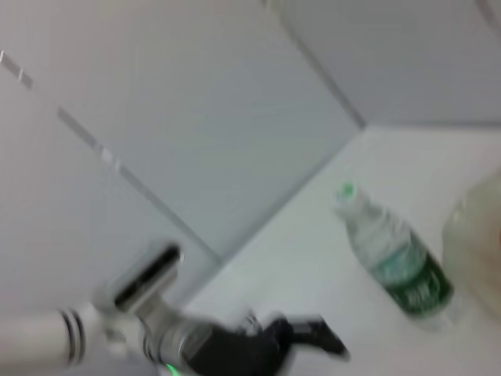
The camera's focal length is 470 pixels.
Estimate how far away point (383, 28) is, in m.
0.702
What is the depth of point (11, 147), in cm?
77.6
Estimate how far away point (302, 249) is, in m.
0.777
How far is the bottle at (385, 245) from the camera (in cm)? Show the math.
True size ≈ 17.6 cm
Edges: (337, 191), (454, 322)
Apparent size = √((454 − 337)² + (322 − 191)²) = 176 px
Depth = focal length × true size / apparent size = 470 × 17.6 / 176 = 47.0 cm
